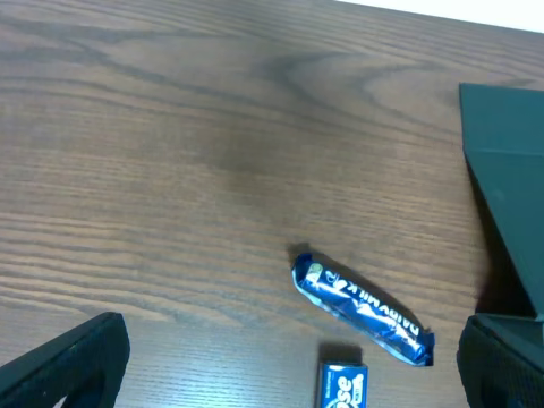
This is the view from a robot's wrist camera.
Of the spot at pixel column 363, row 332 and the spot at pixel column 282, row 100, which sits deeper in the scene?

the spot at pixel column 282, row 100

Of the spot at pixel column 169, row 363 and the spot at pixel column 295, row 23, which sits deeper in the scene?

the spot at pixel column 295, row 23

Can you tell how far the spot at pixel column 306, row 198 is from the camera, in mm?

356 millimetres

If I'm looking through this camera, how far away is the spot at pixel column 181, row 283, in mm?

333 millimetres

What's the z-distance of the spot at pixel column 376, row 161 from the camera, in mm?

367 millimetres

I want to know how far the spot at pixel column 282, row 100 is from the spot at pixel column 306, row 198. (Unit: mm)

106 millimetres

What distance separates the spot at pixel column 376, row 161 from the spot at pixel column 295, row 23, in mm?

175 millimetres

